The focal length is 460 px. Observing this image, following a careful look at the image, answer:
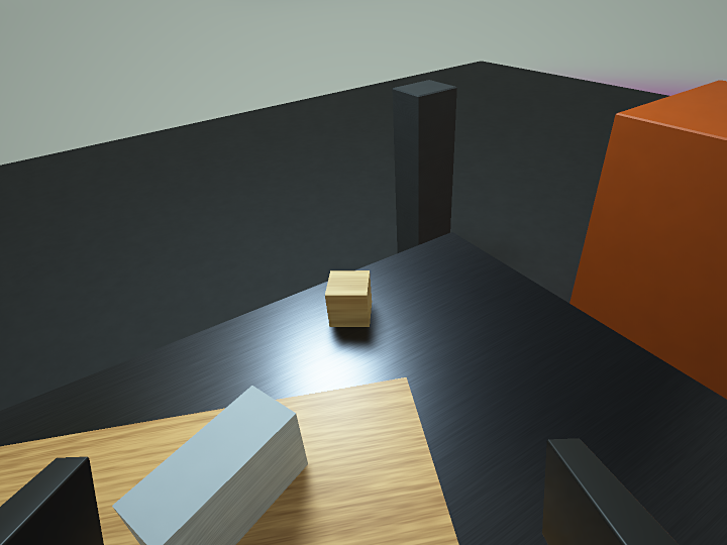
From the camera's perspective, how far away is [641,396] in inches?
15.81

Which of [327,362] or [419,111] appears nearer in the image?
[327,362]

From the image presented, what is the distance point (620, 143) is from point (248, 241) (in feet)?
5.97

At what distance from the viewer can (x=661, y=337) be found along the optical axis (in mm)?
1354

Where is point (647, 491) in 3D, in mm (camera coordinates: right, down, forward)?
(207, 159, 334)

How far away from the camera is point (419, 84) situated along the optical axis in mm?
1640

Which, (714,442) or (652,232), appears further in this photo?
(652,232)

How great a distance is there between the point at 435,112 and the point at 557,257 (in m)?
1.01

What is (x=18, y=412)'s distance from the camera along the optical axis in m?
0.43

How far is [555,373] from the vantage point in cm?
42.9

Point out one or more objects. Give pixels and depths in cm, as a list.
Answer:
- block (218, 476): 29.6 cm

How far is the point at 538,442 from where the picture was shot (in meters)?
0.37

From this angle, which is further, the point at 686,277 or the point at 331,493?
the point at 686,277

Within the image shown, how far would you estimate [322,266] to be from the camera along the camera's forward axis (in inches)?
88.03

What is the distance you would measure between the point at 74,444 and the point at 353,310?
0.920 feet

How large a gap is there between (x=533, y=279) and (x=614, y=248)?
66.1 centimetres

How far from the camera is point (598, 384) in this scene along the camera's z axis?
416 mm

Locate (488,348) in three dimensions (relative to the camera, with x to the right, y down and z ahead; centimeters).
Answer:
(12.6, 7.7, 46.1)
